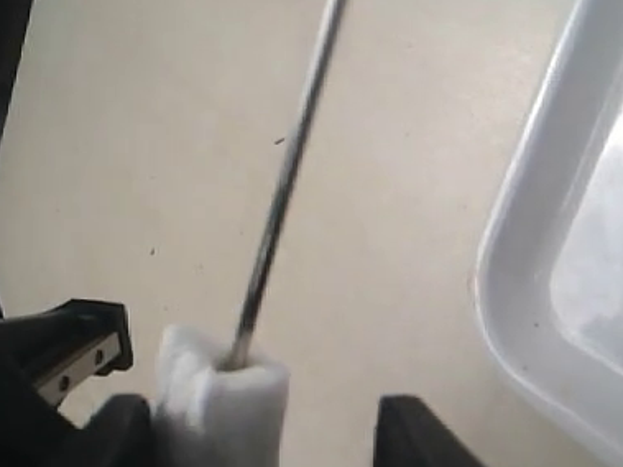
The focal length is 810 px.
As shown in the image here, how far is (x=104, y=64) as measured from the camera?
0.54 meters

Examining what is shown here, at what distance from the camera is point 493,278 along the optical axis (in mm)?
224

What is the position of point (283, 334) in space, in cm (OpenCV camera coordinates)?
(-1.1, 4.0, 32.1)

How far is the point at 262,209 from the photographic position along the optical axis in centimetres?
34.4

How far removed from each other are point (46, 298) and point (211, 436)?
1.638ft

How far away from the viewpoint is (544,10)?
23.0 cm

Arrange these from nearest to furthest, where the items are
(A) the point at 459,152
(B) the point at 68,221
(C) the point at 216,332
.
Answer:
(A) the point at 459,152
(C) the point at 216,332
(B) the point at 68,221

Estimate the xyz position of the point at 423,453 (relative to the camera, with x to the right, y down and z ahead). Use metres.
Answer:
(0.013, 0.026, 0.098)

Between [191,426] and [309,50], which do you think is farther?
[309,50]

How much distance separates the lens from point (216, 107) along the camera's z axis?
39.1cm

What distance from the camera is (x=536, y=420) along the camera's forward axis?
0.22m

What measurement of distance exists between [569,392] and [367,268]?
0.09 m

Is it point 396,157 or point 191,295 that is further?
point 191,295

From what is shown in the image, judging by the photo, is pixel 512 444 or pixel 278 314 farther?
pixel 278 314

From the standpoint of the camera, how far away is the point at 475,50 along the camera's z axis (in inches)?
9.86

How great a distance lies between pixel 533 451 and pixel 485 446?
0.054ft

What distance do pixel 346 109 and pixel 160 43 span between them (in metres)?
0.20

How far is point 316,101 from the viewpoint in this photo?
12.59 inches

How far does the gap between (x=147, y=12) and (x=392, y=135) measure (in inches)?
10.15

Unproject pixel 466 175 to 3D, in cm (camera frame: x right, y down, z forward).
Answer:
(4.6, -1.8, 24.7)

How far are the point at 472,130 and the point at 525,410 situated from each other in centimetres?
8.3

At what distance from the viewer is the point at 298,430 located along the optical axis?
12.01 inches

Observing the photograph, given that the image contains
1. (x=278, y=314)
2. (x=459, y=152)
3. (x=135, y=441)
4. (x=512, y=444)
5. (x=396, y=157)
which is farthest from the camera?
(x=278, y=314)
